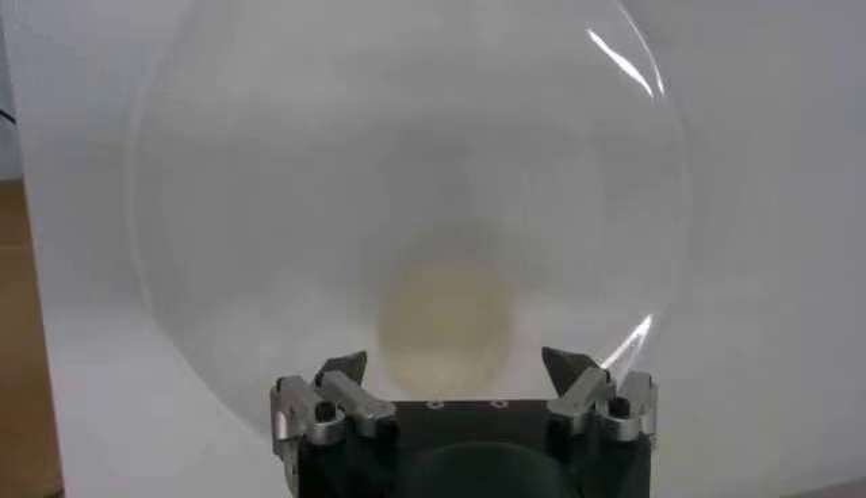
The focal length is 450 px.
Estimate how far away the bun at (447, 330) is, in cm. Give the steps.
Physical size ≈ 8.4 cm
Endpoints: (376, 330), (510, 330)
Size in the image = 510 − 376 = 134 px
Distance from the camera = focal length × physical size / size in the image = 450 × 8.4 / 134 = 28.2 cm
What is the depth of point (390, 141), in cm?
25.5
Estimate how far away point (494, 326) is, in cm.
28.0
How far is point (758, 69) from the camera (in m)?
0.307
